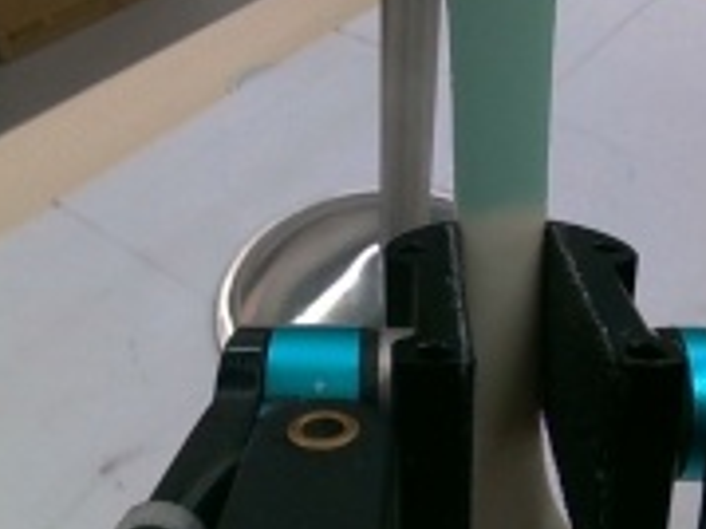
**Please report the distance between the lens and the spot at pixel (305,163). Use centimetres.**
42.3

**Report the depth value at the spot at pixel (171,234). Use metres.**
0.388

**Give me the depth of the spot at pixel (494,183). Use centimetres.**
9.6

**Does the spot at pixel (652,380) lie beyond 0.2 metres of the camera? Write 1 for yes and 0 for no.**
0

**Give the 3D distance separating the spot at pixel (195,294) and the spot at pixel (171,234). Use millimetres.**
40

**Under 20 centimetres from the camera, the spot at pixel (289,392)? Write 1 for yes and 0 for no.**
1

